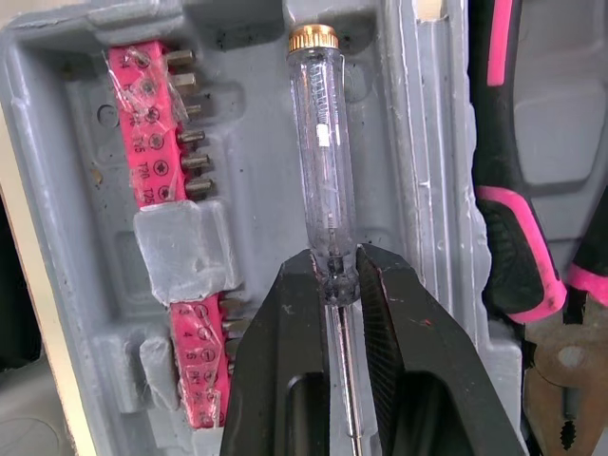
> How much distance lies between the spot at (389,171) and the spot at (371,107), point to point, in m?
0.019 meters
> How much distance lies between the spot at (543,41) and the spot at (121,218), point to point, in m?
0.142 meters
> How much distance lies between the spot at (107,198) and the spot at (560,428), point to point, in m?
0.167 meters
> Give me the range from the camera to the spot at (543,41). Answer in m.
0.105 meters
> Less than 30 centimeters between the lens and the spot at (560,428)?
yes
